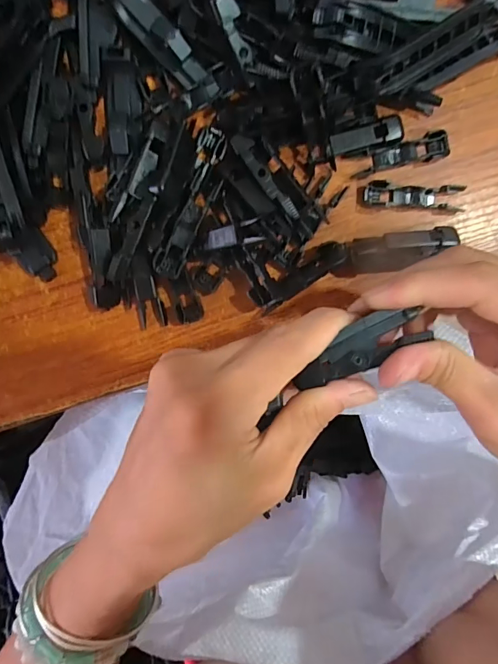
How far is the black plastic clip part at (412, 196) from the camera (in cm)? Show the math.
Edges: (358, 201), (461, 208)
Real size: about 5.8 cm
Size in pixels = sqrt((461 - 358)^2 + (208 - 201)^2) = 103 px
Focal length: about 420 px
Distance from the camera = focal length * real size / size in pixels = 420 * 5.8 / 103 = 23.7 cm
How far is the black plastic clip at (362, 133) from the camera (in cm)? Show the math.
Edges: (329, 148), (403, 126)
Real size: about 4.2 cm
Size in pixels = sqrt((403 - 329)^2 + (148 - 126)^2) = 77 px
Distance from the camera = focal length * real size / size in pixels = 420 * 4.2 / 77 = 22.9 cm
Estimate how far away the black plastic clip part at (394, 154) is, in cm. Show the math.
Edges: (352, 175), (450, 150)
Real size: about 5.6 cm
Size in pixels = sqrt((450 - 352)^2 + (175 - 150)^2) = 101 px
Distance from the camera = focal length * real size / size in pixels = 420 * 5.6 / 101 = 23.3 cm
